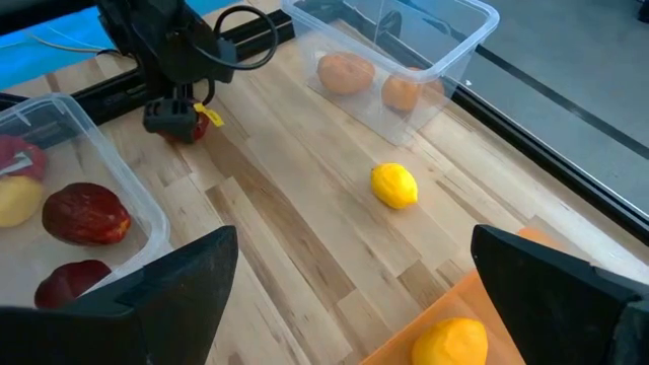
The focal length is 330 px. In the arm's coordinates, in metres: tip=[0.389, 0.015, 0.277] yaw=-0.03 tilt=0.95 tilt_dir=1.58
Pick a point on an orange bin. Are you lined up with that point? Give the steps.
Orange bin: at (464, 302)
Going straight down, the gripper lands at: (354, 350)
Offset right in the picture ≈ 0.127 m
Offset up in the picture ≈ 0.050 m
Picture right, in the arm's axes = (cos(yaw), sin(yaw)) = (cos(-0.03), sin(-0.03)) = (1.000, -0.030)
Picture up, in the arm's axes = (-sin(yaw), cos(yaw)) = (0.030, 1.000)
Move = offset right × picture right + offset up × picture up = 0.127 × (1.000, -0.030) + 0.050 × (0.030, 1.000) = (0.129, 0.046) m
New position = tip + move = (0.389, 0.015) + (0.129, 0.046) = (0.518, 0.061) m
Distance to move = √(0.129² + 0.046²) = 0.137 m
Lined up (within 0.02 m)? 0.137 ≥ 0.02, so no
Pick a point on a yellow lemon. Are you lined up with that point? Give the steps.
Yellow lemon: at (392, 180)
Going straight down, the gripper lands at: (354, 350)
Offset right in the picture ≈ 0.053 m
Offset up in the picture ≈ 0.189 m
Picture right, in the arm's axes = (cos(yaw), sin(yaw)) = (cos(-0.03), sin(-0.03)) = (1.000, -0.030)
Picture up, in the arm's axes = (-sin(yaw), cos(yaw)) = (0.030, 1.000)
Move = offset right × picture right + offset up × picture up = 0.053 × (1.000, -0.030) + 0.189 × (0.030, 1.000) = (0.059, 0.187) m
New position = tip + move = (0.389, 0.015) + (0.059, 0.187) = (0.448, 0.202) m
Distance to move = √(0.059² + 0.187²) = 0.196 m
Lined up (within 0.02 m)? 0.196 ≥ 0.02, so no
